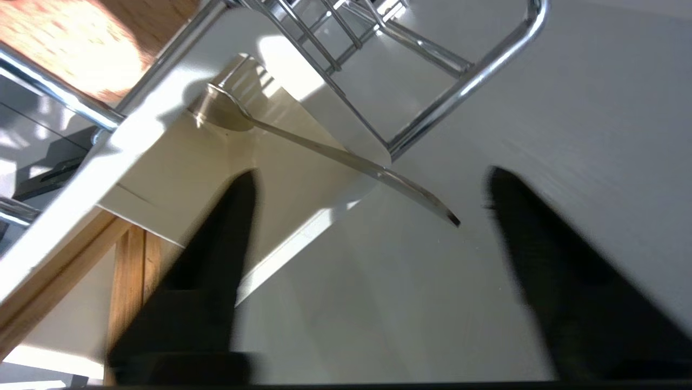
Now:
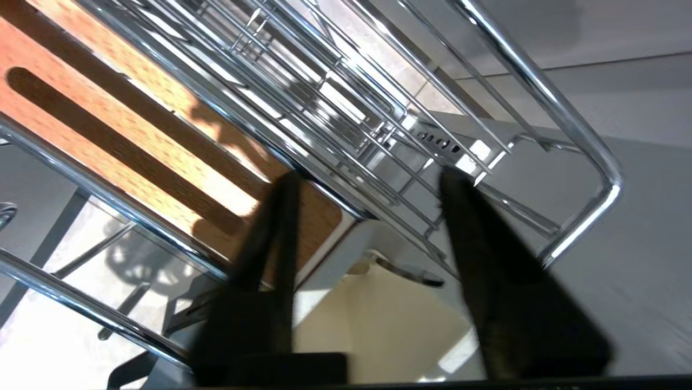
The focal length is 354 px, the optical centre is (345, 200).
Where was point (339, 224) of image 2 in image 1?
[199, 8]
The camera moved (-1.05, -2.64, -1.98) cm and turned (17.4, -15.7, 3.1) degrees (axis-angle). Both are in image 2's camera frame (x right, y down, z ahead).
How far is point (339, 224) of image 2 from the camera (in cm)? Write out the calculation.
Match in image 1: (199, 8)
Lens distortion: small
Without the rotation = (199, 8) rotated by (-17.4, 15.7, -3.1) degrees = (307, 143)
Parallax in y = 143 - 224 = -81 px
Pixels from centre = 143 - 200 = -57 px
Depth = (focal length * move down - pixels from centre * move ahead) / parallax = (354 * (-2.64) - (-57) * (-1.98)) / (-81) = (-934.56 - 112.86) / (-81) = -1047.42 / (-81) = 12.9 cm
